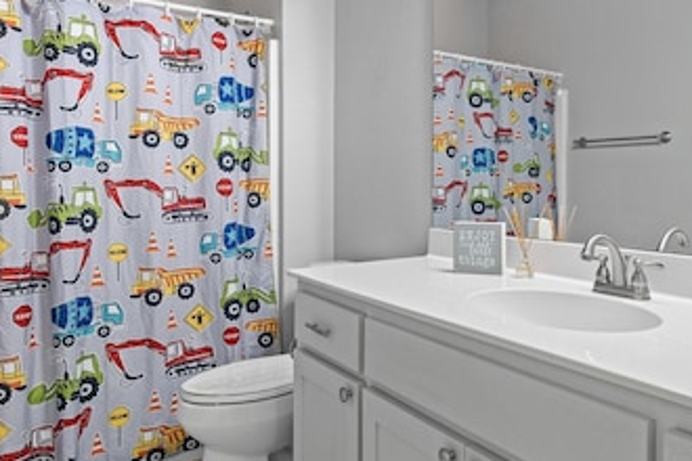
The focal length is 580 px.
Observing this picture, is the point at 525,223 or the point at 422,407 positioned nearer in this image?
the point at 422,407

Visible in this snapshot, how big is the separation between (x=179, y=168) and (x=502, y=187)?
130 centimetres

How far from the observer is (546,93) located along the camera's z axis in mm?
1515

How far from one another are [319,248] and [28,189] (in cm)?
105

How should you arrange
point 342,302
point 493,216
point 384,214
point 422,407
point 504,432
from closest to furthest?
point 504,432, point 422,407, point 342,302, point 493,216, point 384,214

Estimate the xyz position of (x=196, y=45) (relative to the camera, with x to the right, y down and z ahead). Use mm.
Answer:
(-557, -729, 2402)

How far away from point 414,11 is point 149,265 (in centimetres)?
136

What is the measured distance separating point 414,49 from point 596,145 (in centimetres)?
87

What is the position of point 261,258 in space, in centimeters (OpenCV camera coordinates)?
(-32, 11, 253)

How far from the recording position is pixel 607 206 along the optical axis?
4.46 ft

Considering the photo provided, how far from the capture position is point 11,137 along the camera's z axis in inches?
85.8

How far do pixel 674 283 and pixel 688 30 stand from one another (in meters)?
0.56

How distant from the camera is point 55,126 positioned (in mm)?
2211

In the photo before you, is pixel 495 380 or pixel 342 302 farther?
pixel 342 302

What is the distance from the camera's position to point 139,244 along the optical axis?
2.36 meters

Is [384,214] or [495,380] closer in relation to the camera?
[495,380]

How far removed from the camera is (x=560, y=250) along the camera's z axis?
4.88 ft

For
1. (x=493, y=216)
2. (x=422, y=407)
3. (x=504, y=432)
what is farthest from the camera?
(x=493, y=216)

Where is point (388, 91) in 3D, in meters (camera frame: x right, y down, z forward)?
(0.18, -0.53, 2.19)

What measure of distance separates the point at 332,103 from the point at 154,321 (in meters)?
1.12

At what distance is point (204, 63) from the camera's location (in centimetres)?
242

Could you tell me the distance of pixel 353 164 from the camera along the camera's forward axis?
2.44 m

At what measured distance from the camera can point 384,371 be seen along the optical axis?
1264mm
